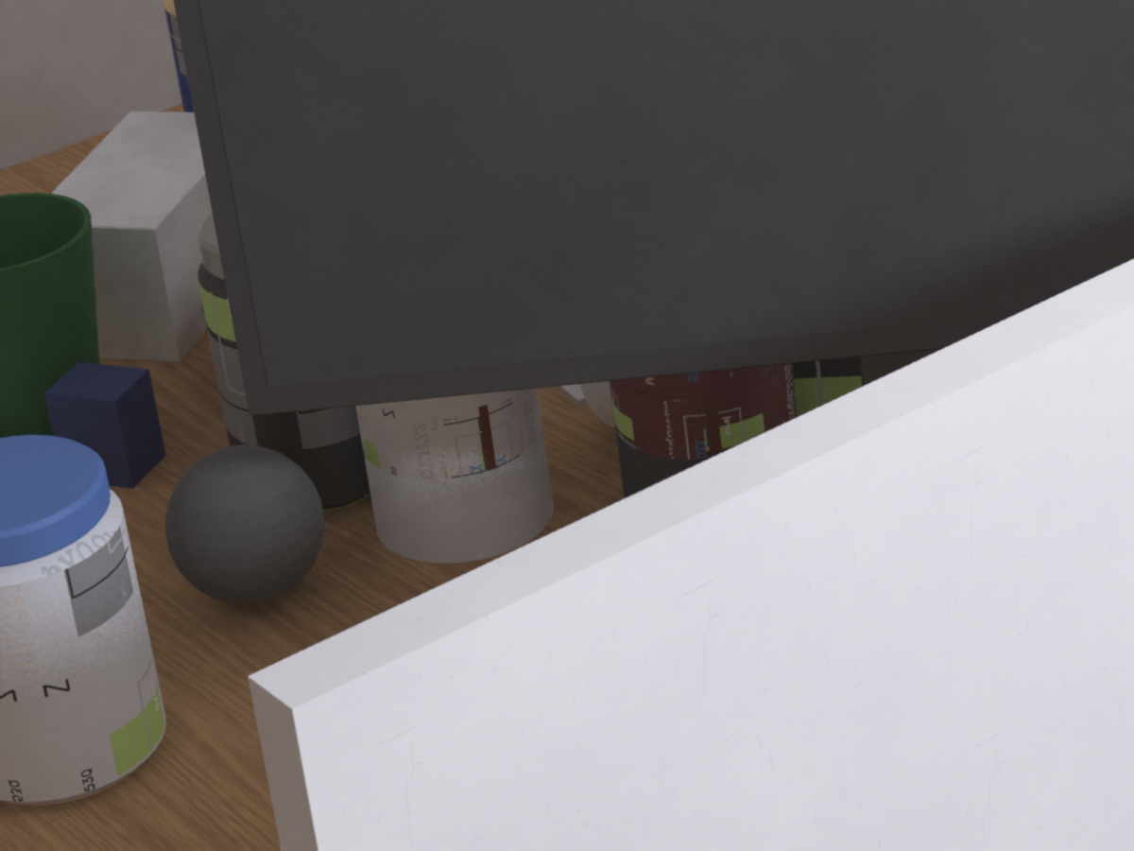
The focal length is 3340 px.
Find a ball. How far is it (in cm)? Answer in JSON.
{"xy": [244, 525], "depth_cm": 133.8}
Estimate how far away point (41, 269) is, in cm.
147.0
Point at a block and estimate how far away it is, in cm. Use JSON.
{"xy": [110, 418], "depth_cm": 146.3}
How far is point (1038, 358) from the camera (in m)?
0.889
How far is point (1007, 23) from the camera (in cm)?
115.8
